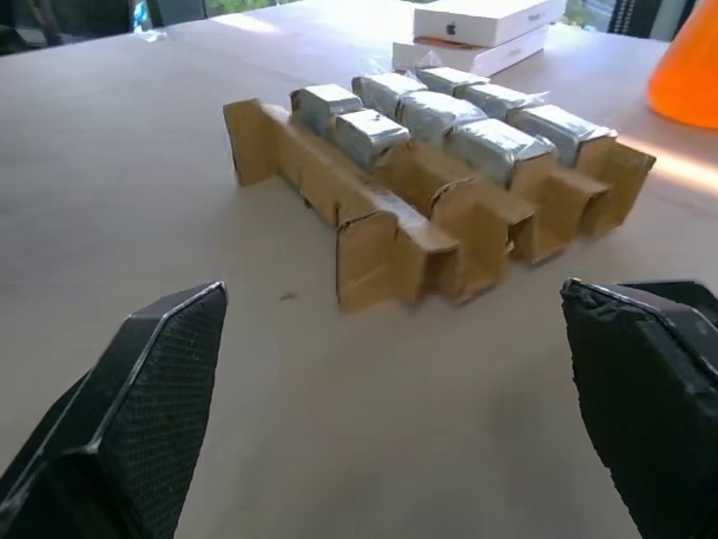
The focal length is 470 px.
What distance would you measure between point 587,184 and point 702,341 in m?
0.168

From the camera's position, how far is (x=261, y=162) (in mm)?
284

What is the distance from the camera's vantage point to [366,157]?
0.759 ft

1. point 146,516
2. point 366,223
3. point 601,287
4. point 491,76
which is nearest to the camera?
point 146,516

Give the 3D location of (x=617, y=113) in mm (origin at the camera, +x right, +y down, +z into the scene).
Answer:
(202, -122, 364)

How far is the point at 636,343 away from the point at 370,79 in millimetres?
261

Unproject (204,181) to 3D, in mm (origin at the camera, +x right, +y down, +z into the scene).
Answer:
(-98, -57, 292)

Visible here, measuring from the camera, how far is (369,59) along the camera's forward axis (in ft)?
1.595

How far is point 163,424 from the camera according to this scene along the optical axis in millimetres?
69

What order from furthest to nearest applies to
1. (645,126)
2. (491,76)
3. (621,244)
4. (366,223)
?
(491,76), (645,126), (621,244), (366,223)

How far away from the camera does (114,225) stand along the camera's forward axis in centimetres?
25.3

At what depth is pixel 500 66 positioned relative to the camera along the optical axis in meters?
0.446

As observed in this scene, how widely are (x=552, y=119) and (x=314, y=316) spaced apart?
0.526ft

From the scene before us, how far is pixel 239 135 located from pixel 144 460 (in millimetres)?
236

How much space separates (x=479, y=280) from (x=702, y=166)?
0.638ft

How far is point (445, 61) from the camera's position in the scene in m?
0.412

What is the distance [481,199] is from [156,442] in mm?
171

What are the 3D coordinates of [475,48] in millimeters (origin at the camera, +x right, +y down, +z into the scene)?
(103, -196, 410)

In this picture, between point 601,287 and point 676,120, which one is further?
point 676,120

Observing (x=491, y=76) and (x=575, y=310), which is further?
(x=491, y=76)

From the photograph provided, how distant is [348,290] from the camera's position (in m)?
0.197

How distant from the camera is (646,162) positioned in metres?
0.226

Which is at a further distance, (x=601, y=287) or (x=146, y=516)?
(x=601, y=287)
